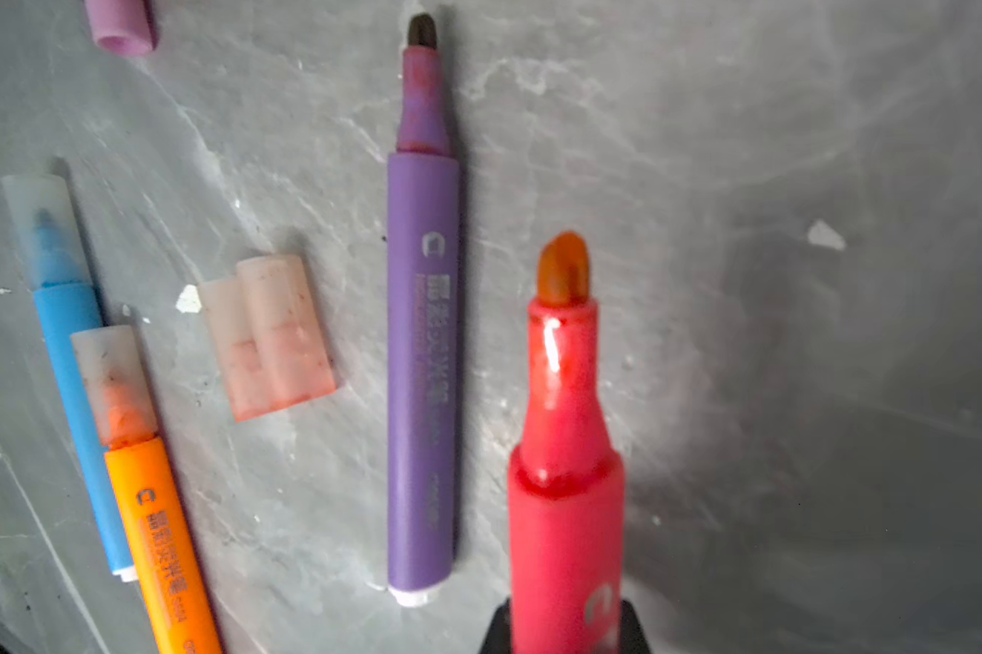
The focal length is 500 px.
<question>If the photo were rotated 90 degrees clockwise, which would be further right: the orange marker at pixel column 168, row 577 or the uncapped purple marker at pixel column 423, row 377?
A) the orange marker B) the uncapped purple marker</question>
<answer>B) the uncapped purple marker</answer>
<question>Plotting raw top-origin pixel (x, y) centers on a standard y-up chart, which point sits nearer the chart's bottom, the blue marker at pixel column 72, row 377 or the orange marker at pixel column 168, row 577?
A) the blue marker B) the orange marker</question>
<answer>A) the blue marker</answer>
<question>Starting above the uncapped red marker at pixel column 565, row 454, does the gripper need to move left in the image to reach the orange marker at pixel column 168, row 577?
A) no B) yes</question>
<answer>B) yes</answer>
<question>To set a cup at the far left of the pair in the image, next to which object should it go, the uncapped red marker at pixel column 565, row 454 or the orange marker at pixel column 168, row 577?
A) the uncapped red marker B) the orange marker</question>
<answer>B) the orange marker</answer>
<question>Taking max over x of the image's centre point and the blue marker at pixel column 72, row 377, which would be picked, the centre or the object?
A) the centre B) the object</question>
<answer>A) the centre</answer>
